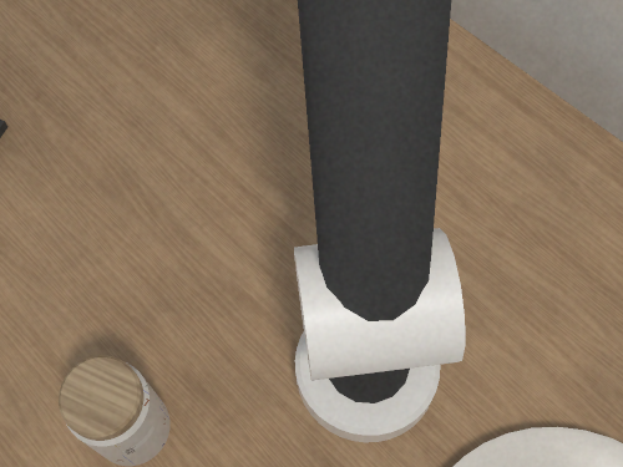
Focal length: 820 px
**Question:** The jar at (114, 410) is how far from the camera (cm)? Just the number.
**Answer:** 54.8

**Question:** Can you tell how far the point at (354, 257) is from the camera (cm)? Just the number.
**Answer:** 43.9

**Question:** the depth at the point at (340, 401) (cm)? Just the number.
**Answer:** 62.1

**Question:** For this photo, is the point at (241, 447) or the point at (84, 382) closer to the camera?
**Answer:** point at (84, 382)

